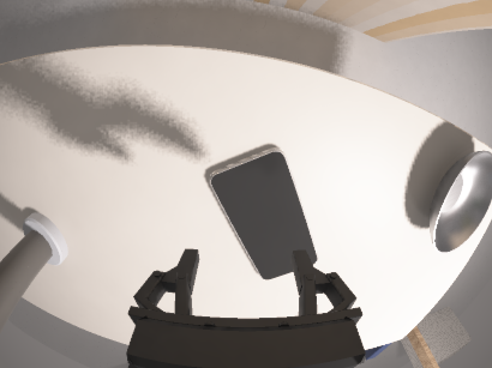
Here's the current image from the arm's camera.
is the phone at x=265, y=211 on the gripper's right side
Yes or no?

yes

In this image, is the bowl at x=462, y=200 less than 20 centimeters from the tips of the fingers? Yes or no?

no

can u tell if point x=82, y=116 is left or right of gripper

left

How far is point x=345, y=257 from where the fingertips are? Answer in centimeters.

18.9 centimeters

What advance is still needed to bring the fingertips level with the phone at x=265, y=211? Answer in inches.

3.2 inches

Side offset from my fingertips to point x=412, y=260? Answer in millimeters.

right: 283 millimeters

